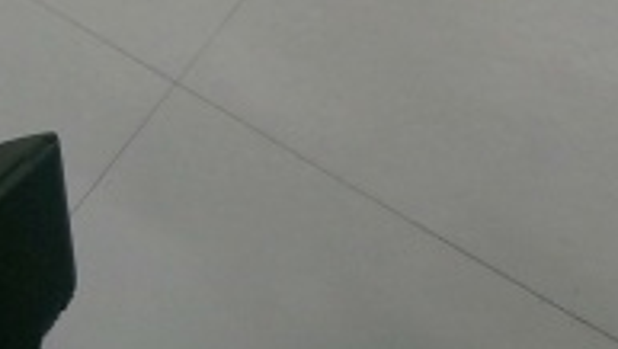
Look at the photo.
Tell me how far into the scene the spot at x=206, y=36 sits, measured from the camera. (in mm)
201
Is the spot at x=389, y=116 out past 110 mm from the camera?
Yep
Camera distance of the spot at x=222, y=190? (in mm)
185
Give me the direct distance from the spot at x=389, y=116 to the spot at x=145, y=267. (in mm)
75
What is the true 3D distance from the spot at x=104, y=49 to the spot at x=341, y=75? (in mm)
70
